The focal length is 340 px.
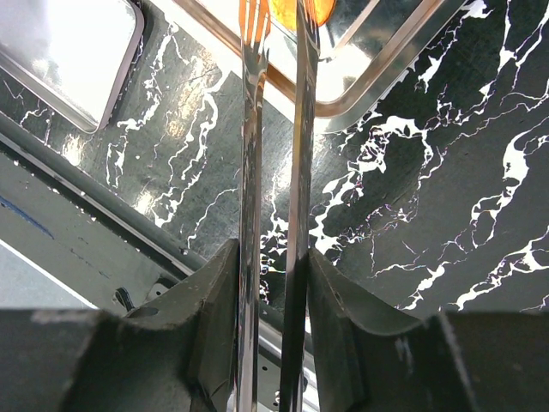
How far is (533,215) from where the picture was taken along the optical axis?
0.238 meters

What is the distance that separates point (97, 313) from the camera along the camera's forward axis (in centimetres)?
3.9

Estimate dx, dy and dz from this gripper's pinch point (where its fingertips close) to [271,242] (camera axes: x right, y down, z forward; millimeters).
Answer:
(-4, 11, 158)

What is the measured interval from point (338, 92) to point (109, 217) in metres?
0.269

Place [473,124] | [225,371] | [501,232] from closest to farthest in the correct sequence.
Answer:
[225,371], [473,124], [501,232]

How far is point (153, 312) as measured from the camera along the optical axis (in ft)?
0.252

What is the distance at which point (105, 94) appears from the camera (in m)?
0.289

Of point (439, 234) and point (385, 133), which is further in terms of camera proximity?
point (439, 234)

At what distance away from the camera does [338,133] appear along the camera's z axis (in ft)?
0.825

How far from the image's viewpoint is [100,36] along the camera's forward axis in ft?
0.877

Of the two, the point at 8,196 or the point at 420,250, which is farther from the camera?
the point at 8,196

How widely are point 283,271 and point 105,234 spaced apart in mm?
197

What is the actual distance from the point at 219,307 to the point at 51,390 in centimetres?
5.9

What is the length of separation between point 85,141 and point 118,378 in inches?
13.04

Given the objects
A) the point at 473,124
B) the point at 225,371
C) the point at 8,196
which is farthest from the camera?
the point at 8,196

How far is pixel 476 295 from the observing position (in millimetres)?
275

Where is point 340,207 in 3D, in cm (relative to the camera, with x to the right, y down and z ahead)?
(5.1, -0.2, 27.5)

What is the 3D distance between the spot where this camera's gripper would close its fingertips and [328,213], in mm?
139

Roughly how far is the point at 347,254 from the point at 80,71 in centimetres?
27.9

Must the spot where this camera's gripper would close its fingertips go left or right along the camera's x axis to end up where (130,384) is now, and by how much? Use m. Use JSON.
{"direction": "left", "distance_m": 0.018}

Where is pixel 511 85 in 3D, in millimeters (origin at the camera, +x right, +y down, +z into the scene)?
(148, -79, 210)

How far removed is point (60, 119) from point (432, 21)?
0.322 meters

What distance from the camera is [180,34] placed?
0.252 meters

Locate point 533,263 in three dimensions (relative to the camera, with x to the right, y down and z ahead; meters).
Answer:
(0.193, 0.040, 0.251)

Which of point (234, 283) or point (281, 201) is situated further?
point (281, 201)

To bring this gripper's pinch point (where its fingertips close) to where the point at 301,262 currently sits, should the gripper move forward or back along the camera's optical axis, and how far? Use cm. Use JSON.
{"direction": "back", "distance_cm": 2.1}

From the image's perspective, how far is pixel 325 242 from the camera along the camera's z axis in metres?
0.292
